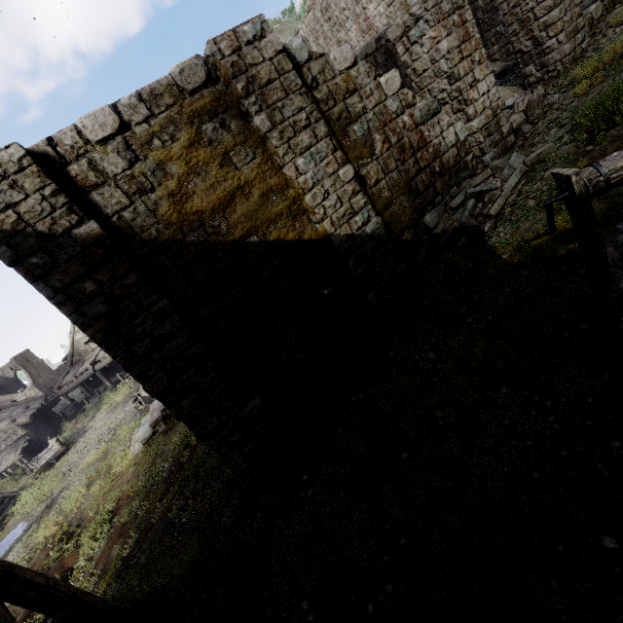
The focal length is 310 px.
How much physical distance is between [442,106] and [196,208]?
24.2 ft

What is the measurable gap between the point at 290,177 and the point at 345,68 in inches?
114

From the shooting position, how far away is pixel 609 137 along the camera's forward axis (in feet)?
19.7

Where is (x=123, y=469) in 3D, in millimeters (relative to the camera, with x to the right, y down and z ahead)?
(-8064, 6772, 13336)

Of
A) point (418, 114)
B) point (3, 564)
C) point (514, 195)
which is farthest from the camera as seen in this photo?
point (418, 114)

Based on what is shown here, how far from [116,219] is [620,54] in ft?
39.7

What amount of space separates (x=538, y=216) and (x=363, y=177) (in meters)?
3.69

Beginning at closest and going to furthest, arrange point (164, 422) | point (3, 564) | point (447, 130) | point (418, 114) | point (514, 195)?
1. point (3, 564)
2. point (514, 195)
3. point (418, 114)
4. point (447, 130)
5. point (164, 422)

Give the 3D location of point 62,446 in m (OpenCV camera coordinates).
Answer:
(-16.89, 9.16, 21.16)

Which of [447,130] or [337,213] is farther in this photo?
[447,130]

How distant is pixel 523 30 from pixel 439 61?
4.73 meters

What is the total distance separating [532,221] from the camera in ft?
20.2

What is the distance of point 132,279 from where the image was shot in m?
5.38

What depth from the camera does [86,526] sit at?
11.8 m

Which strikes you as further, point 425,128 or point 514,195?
point 425,128

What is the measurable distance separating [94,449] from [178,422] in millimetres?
7764

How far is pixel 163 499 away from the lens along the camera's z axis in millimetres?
9789

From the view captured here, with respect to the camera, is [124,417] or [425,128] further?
[124,417]

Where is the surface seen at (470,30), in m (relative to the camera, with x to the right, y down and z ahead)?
(4.01, -7.08, 7.85)

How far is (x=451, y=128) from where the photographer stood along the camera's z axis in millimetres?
8344

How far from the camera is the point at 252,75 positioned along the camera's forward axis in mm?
5746

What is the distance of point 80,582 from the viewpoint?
30.2ft

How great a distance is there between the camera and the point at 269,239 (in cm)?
651
